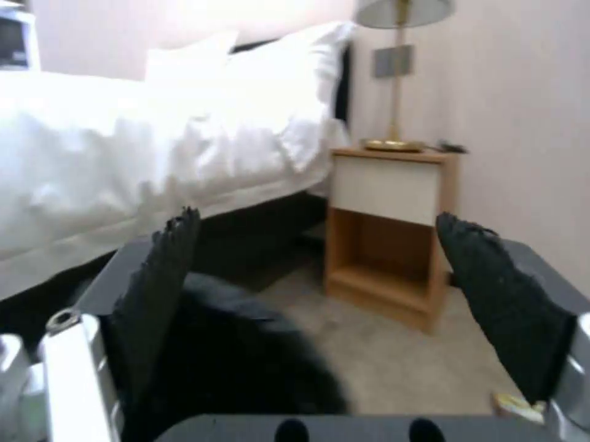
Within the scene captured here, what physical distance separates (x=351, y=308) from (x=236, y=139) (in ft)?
2.127

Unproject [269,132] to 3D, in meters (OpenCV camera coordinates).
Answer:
(-0.078, -0.204, 0.900)

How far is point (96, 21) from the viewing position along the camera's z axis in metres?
2.188

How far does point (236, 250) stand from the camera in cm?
89.0

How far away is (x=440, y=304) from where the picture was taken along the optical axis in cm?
110.3

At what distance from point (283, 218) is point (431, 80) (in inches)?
31.14

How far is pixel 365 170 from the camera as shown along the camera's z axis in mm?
1045

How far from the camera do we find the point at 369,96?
1.421 metres

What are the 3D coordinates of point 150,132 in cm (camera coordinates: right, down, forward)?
(-28.4, -13.4, 58.6)

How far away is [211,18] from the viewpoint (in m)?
1.867

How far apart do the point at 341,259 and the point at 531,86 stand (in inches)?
33.30

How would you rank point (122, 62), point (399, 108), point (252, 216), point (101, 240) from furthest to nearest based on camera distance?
point (122, 62) → point (399, 108) → point (252, 216) → point (101, 240)

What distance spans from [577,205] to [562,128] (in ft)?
0.689

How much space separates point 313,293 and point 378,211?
378 millimetres

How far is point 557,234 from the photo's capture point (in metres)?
1.085

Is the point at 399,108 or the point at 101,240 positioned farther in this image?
the point at 399,108

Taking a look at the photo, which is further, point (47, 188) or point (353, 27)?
point (353, 27)

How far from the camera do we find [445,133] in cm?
126.1

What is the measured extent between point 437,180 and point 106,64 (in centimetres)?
243.8

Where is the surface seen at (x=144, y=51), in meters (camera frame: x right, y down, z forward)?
(-1.058, -0.906, 2.088)

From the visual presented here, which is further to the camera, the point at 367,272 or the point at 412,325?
the point at 367,272

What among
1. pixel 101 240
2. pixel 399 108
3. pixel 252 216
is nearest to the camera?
pixel 101 240

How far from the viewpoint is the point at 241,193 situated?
2.675 ft
